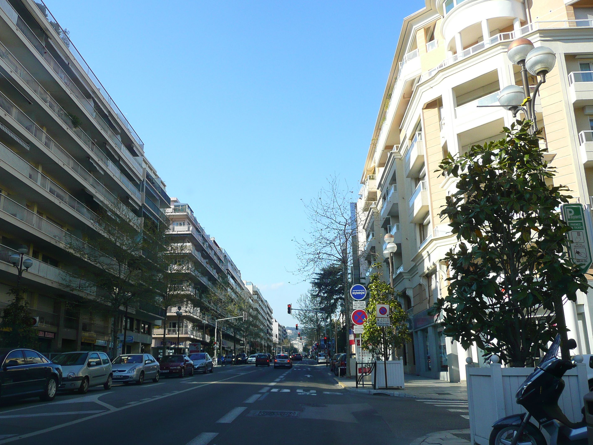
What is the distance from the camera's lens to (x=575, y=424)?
5.52 metres

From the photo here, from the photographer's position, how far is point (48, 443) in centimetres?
695

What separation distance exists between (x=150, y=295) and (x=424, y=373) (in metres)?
19.5

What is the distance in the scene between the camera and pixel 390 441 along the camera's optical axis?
8093mm

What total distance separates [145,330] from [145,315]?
3845 mm

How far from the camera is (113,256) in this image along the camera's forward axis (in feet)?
112

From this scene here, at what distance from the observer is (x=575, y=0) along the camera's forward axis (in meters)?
26.0

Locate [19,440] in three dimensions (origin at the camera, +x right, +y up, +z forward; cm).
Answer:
(-403, -316, 719)

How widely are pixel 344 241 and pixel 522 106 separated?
25.1 metres

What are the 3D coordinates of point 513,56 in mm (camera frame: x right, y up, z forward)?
(3832, 2934, 8954)

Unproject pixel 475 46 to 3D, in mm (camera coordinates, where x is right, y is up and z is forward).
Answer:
(9595, 9441, 27098)

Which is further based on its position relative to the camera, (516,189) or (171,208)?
(171,208)

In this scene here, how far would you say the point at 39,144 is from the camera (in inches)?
1155

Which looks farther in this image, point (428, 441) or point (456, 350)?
point (456, 350)

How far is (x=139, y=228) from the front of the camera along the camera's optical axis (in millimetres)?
39618

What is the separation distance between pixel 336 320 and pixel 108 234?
44.7m

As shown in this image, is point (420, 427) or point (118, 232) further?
point (118, 232)

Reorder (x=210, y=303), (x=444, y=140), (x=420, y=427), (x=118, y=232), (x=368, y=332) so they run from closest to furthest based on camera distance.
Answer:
1. (x=420, y=427)
2. (x=368, y=332)
3. (x=444, y=140)
4. (x=118, y=232)
5. (x=210, y=303)

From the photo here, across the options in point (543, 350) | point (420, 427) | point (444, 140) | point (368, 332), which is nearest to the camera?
point (543, 350)

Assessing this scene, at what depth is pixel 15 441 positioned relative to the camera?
7.05m

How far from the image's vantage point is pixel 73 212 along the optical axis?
110ft

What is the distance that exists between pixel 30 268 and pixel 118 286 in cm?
658

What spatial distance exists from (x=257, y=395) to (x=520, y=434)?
35.7 ft
